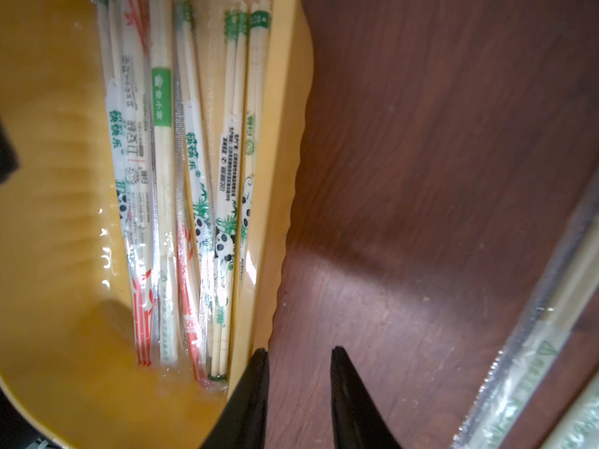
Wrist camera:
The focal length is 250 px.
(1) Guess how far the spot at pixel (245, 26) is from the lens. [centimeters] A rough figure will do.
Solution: 12 centimeters
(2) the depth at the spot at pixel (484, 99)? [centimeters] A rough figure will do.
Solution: 10 centimeters
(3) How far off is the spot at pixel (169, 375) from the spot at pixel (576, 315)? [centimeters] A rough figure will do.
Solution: 22 centimeters
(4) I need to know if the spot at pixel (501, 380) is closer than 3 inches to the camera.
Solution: nope
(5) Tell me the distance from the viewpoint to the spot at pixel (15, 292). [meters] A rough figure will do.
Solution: 0.14 meters
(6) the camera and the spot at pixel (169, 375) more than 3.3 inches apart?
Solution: yep
